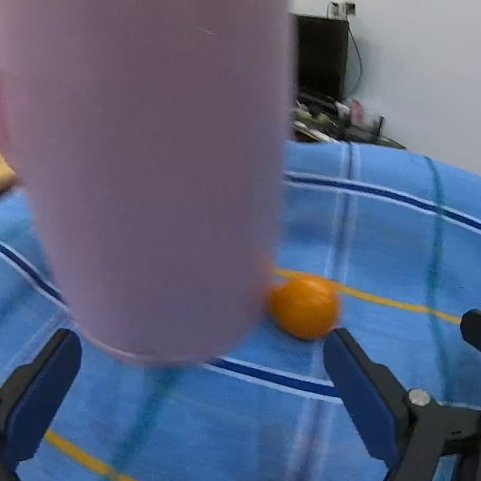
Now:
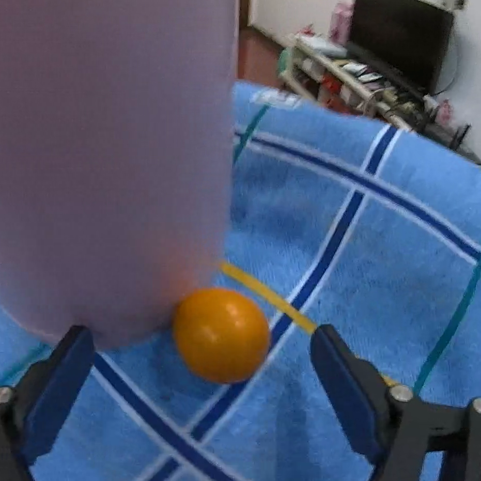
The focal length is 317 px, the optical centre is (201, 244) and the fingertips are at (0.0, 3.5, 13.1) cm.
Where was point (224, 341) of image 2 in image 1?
[316, 307]
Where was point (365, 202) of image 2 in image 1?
[352, 198]
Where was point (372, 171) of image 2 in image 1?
[349, 177]
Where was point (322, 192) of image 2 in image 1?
[319, 201]
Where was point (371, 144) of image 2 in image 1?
[340, 159]
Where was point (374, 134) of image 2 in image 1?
[339, 151]
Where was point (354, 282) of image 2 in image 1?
[363, 252]
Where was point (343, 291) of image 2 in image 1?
[358, 260]
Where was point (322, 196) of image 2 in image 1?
[320, 203]
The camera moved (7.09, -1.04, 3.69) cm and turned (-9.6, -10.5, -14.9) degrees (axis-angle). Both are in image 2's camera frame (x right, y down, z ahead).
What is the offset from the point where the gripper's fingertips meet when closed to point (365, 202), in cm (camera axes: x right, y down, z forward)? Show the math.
Match in image 1: (352, 198)
Lens distortion: too large to triangulate
Depth ≈ 13.9 cm
Right of the camera ≈ 8.0 cm
Down from the camera ≈ -2.1 cm
Offset = (right, down, depth) − fingertips = (8.0, -2.1, 13.9) − (0.0, 3.5, 13.1) = (8.0, -5.6, 0.8) cm
If I closed now, would that point be between the fingertips? no
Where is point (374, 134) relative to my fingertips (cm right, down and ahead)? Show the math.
Match in image 1: (339, 151)
Lens distortion: noticeable, but triangulation still works here
Without the rotation = (339, 151) rotated by (9.6, 10.5, 14.9) degrees = (458, 131)
Shift in x = 458 − 374 = 84 px
Pixels from centre = 458 − 201 = 257 px
Depth = (focal length × move right − pixels from centre × move ahead) / shift = (317 × 7.09 − 257 × 3.69) / 84 = (2247.53 − 948.33) / 84 = 1299.2 / 84 = 15.5 cm
Right of the camera ≈ 10.0 cm
Down from the camera ≈ -6.4 cm
Offset = (right, down, depth) − fingertips = (10.0, -6.4, 15.5) − (0.0, 3.5, 13.1) = (10.0, -9.9, 2.4) cm
If I closed now, would that point be between the fingertips? no
